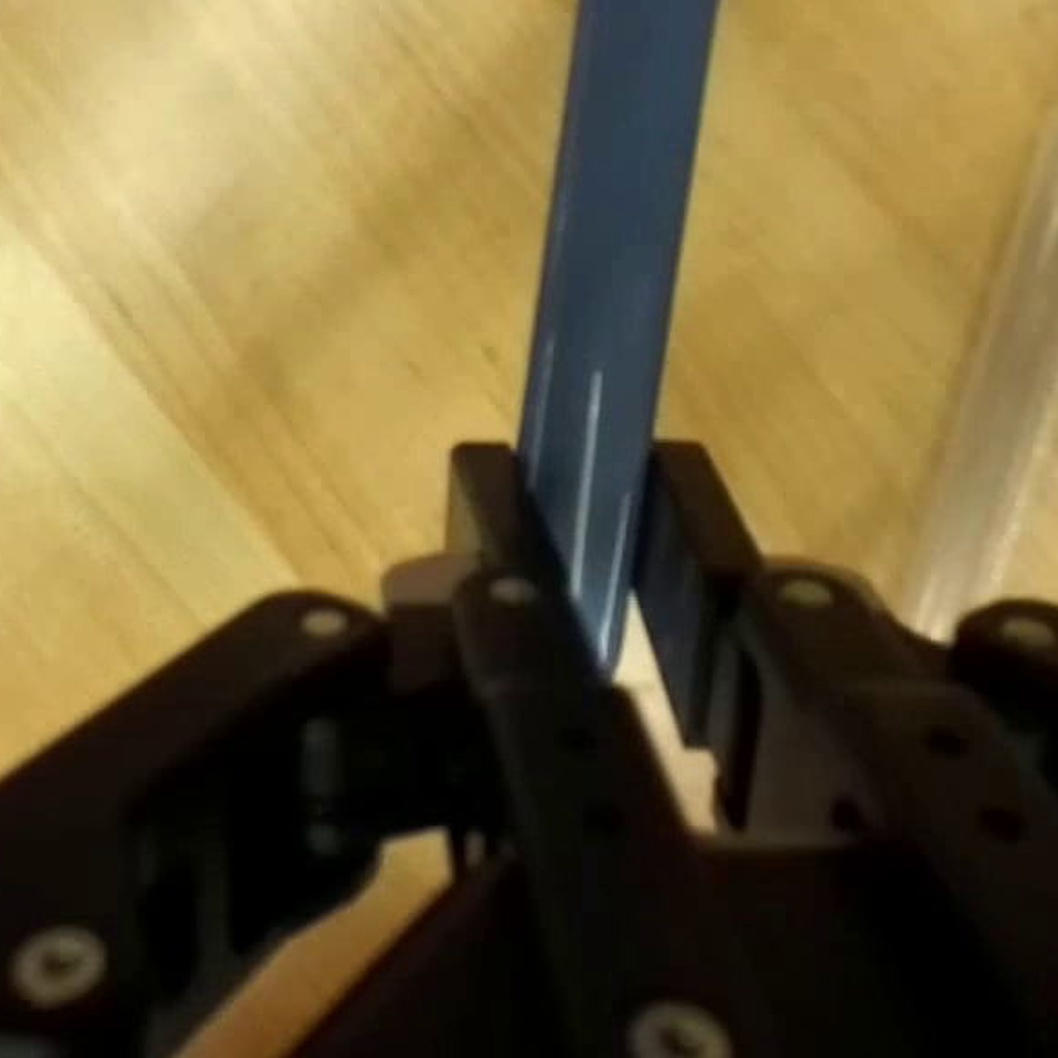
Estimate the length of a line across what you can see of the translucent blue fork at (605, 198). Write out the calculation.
Actual size ≈ 1.5 cm
Endpoints: (552, 190), (687, 212)
Size in pixels = sqrt((687 - 552)^2 + (212 - 190)^2) = 137 px
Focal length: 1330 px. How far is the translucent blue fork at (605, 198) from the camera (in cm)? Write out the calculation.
Depth = focal length * actual size / size in pixels = 1330 * 1.5 / 137 = 14.6 cm
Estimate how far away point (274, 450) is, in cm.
27.2
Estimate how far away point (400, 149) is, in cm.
26.4
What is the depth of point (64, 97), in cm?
26.9
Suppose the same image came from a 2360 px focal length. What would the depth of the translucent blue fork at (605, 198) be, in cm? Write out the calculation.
Depth = focal length * actual size / size in pixels = 2360 * 1.5 / 137 = 25.8 cm
